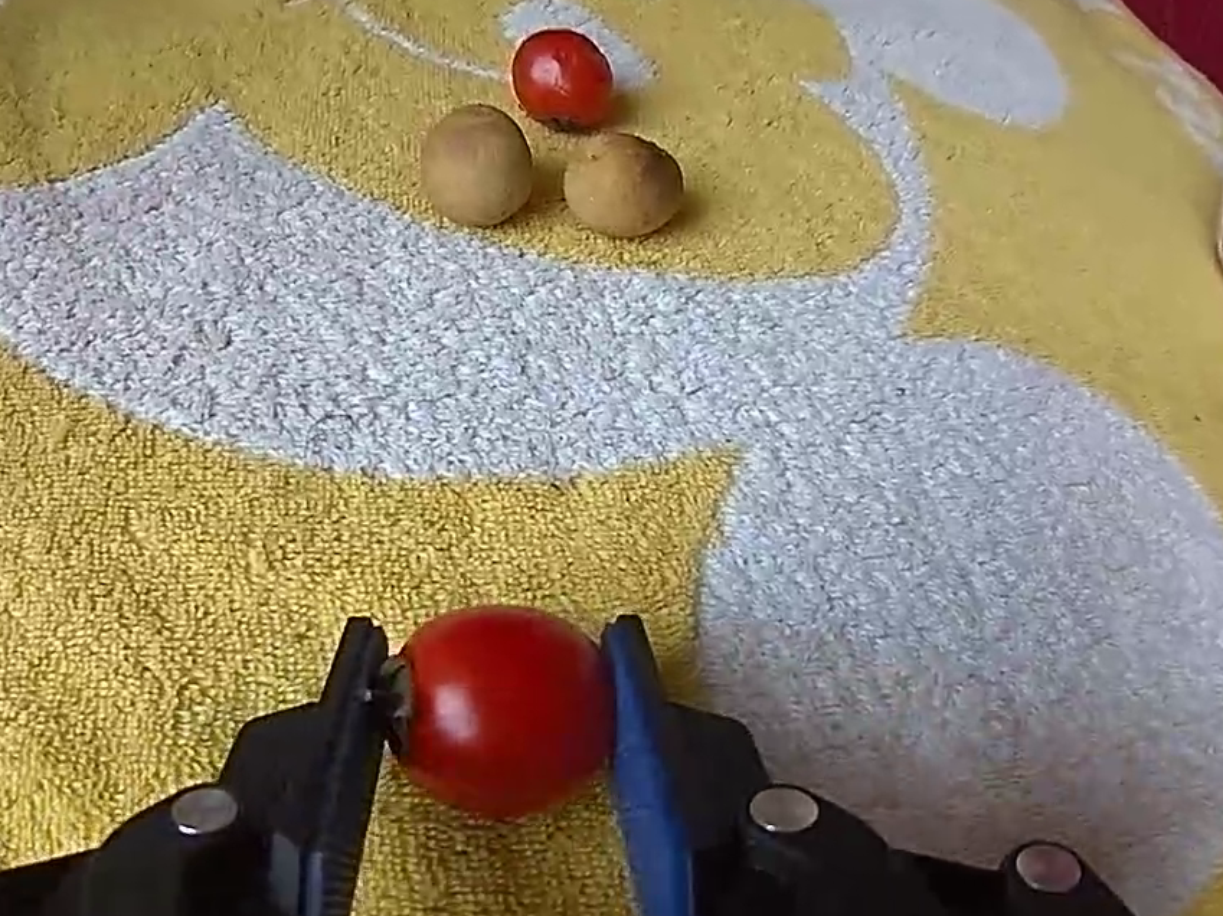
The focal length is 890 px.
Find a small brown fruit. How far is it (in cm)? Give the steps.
Location: (473, 151)
Edge pixels: (449, 114), (503, 221)
Apparent size = √((503 - 449)² + (221 - 114)²) = 120 px
Physical size ≈ 2.8 cm
Depth = focal length · physical size / apparent size = 890 · 2.8 / 120 = 20.8 cm
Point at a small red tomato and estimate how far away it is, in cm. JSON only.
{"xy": [513, 697], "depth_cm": 10.6}
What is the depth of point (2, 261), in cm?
18.7
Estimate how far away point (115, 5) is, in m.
0.265
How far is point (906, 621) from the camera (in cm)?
15.0
